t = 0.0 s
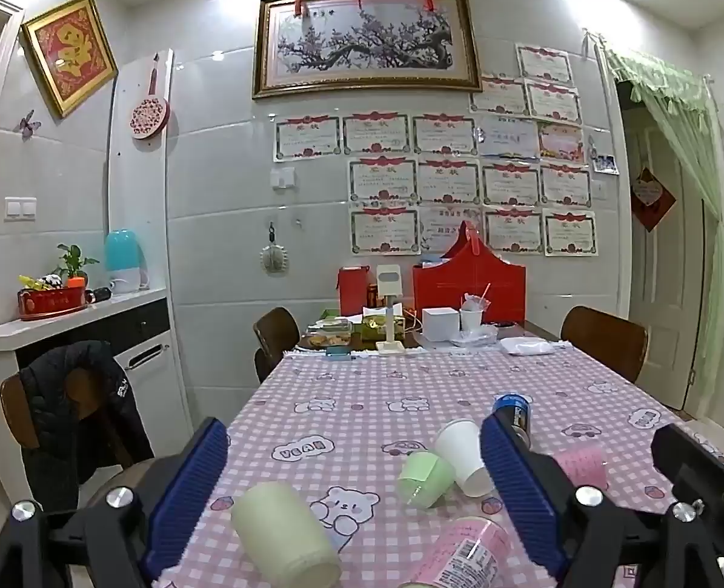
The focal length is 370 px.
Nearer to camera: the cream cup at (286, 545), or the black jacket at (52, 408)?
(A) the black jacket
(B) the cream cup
B
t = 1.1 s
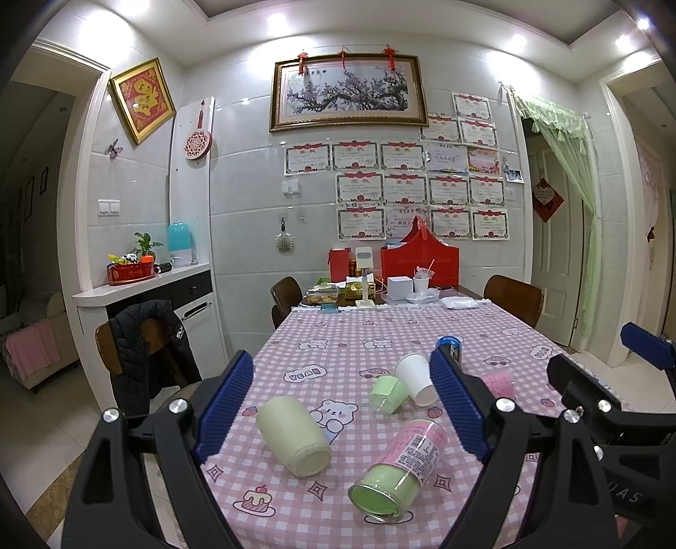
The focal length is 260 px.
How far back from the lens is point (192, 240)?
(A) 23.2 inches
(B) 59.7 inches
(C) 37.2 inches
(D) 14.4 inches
B
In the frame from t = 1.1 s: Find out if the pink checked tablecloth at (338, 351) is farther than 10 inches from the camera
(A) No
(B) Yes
B
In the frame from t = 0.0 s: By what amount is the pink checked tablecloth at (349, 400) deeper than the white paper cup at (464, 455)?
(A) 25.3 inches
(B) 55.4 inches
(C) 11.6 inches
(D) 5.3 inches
C
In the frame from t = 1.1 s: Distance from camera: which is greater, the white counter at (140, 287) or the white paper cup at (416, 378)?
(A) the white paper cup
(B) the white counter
B
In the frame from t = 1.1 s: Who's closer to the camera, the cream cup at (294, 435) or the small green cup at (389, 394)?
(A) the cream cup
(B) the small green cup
A
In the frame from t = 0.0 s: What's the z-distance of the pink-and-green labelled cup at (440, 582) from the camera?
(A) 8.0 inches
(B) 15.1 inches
A
